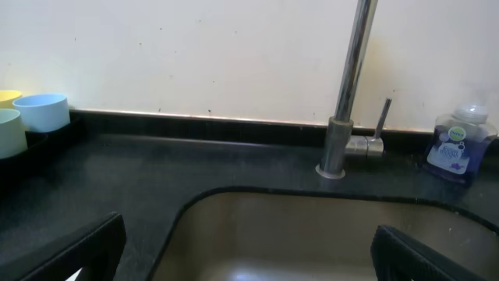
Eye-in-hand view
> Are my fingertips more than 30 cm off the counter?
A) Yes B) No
B
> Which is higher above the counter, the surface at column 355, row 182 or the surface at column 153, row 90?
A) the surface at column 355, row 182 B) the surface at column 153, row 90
B
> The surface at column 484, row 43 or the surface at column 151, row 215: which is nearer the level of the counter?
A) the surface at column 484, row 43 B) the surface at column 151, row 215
B
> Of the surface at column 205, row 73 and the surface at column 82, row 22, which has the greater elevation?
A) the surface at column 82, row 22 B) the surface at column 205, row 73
A
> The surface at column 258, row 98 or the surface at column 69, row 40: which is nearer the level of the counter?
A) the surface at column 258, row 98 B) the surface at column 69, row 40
A
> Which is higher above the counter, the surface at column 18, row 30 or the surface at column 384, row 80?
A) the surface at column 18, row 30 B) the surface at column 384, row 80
A
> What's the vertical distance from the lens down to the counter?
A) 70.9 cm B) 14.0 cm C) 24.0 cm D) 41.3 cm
C
